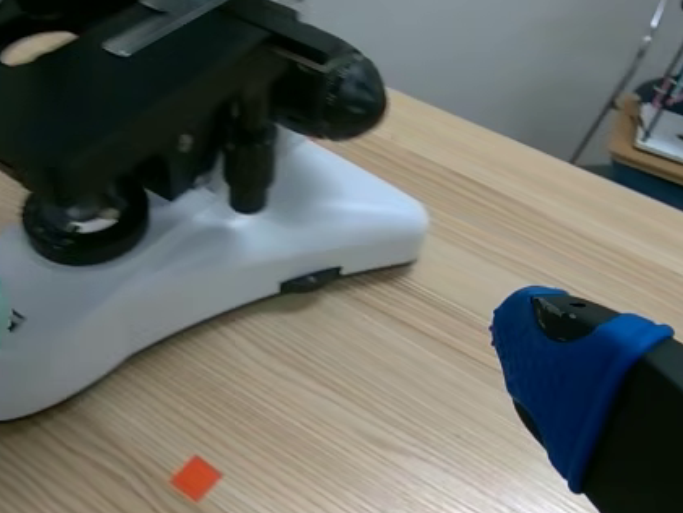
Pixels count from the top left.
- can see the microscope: Yes.
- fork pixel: Not in this picture.
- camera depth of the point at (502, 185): 51.9 cm.
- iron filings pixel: Not found.
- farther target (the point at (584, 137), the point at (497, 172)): The point at (584, 137).
